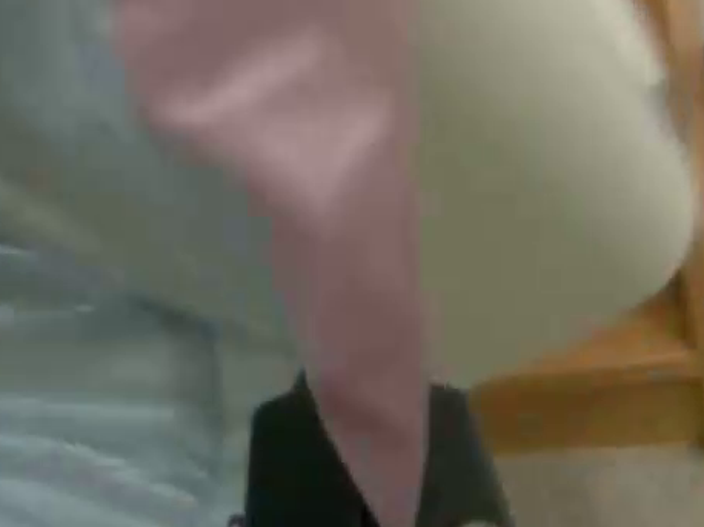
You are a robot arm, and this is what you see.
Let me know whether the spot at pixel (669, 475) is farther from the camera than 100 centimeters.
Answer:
no
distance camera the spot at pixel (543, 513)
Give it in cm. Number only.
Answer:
56.2
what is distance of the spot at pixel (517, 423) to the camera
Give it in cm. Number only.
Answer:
59.8
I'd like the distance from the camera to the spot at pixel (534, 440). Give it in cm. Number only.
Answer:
59.8
